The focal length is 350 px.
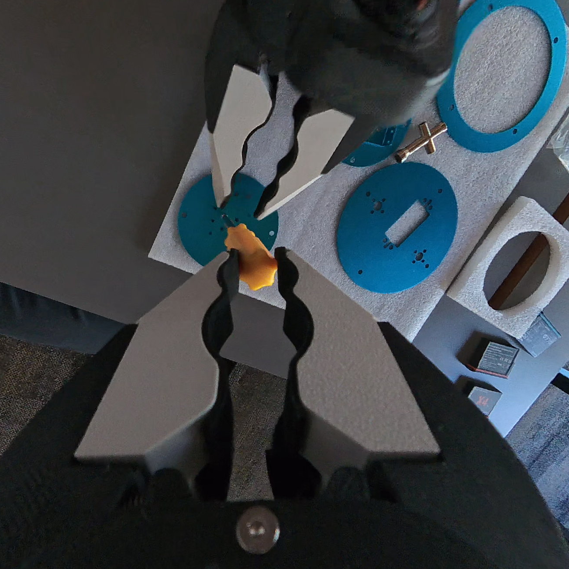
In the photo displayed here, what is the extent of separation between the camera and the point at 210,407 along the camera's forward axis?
7.1cm

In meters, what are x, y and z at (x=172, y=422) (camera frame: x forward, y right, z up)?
(0.068, -0.022, -0.027)

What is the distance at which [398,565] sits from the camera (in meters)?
0.05

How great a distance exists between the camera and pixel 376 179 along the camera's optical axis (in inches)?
11.88

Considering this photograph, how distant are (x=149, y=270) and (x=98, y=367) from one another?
0.21 metres

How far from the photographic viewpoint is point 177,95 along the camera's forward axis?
241mm

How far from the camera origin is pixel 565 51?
12.07 inches

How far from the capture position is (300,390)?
0.08m

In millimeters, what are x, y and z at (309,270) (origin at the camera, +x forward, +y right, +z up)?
(119, 8, 5)

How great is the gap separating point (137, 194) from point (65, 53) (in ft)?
0.31

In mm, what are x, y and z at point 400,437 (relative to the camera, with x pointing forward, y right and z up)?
(68, 21, -29)

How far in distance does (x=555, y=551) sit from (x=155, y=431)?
2.60 inches

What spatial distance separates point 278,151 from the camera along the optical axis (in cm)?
27.1

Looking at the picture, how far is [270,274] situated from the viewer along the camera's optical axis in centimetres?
14.7

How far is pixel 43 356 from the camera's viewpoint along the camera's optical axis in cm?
98.7
